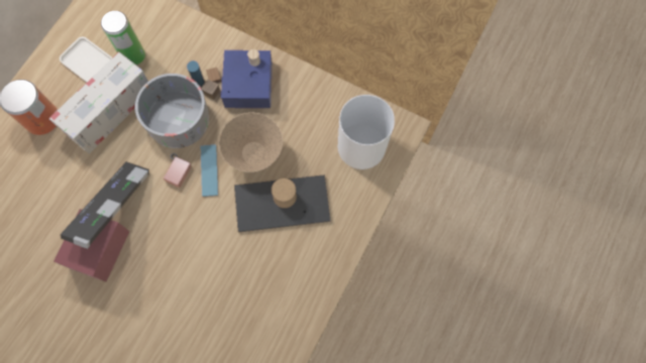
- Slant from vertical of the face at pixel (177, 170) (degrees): 90
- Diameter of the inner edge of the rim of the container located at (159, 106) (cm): 12.6
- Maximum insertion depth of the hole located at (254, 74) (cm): 0.6
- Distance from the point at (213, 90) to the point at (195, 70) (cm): 5.8
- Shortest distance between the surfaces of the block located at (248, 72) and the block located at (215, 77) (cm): 1.0
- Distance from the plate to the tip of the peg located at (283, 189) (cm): 4.8
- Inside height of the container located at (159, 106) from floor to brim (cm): 7.1
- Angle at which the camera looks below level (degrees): 72
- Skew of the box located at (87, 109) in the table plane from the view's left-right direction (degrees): 51
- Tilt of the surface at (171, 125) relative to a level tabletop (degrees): 0
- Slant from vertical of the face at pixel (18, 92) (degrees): 90
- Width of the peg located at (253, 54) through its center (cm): 2.2
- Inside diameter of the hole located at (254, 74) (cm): 1.8
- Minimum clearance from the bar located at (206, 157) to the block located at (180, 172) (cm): 1.9
